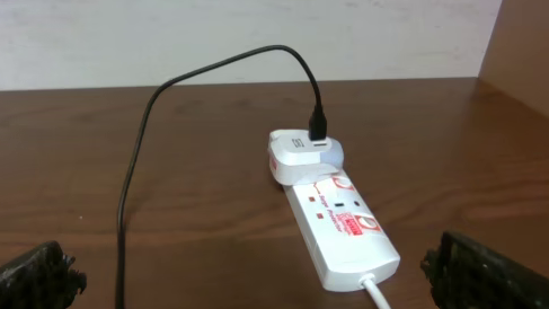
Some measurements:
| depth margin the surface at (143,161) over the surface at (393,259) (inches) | 5 |
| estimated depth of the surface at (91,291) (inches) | 11 |
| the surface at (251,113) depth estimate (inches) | 21 |
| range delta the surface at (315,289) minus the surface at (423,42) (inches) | -14 |
